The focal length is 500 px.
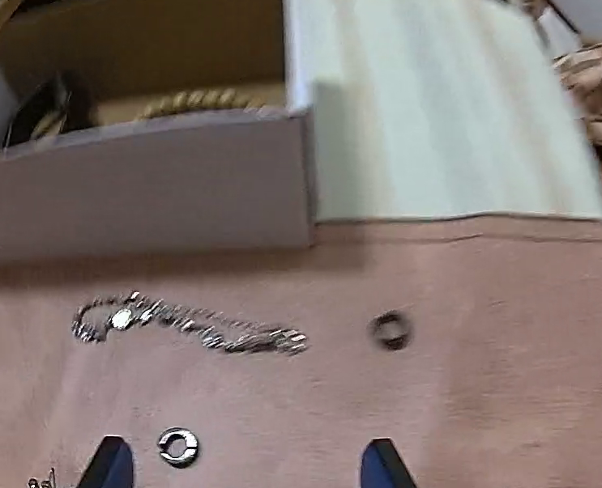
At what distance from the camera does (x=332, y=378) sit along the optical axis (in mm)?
170

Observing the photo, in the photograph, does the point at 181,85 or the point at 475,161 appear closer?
the point at 475,161

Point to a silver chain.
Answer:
(190, 326)

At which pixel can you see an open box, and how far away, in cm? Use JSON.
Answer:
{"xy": [120, 208], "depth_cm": 17.8}

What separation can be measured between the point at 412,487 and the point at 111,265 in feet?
0.522

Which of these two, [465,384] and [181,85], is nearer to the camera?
[465,384]

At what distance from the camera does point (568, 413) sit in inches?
6.14

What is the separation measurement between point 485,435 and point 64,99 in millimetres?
243

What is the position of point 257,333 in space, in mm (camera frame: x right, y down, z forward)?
(-16, 33, 182)

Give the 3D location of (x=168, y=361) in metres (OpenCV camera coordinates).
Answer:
(-0.049, 0.043, 0.177)

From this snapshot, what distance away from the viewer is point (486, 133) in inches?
9.25

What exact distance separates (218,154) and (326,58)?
15.0 cm

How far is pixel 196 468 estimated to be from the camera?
15.3cm

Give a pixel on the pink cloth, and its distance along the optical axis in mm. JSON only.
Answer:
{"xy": [412, 418], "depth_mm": 160}

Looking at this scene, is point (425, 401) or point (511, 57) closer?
point (425, 401)

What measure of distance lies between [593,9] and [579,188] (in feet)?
3.288

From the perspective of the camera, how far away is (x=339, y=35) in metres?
0.291

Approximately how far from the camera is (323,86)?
0.863 ft

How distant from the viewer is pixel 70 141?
149 millimetres

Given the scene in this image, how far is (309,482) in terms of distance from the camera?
0.488ft
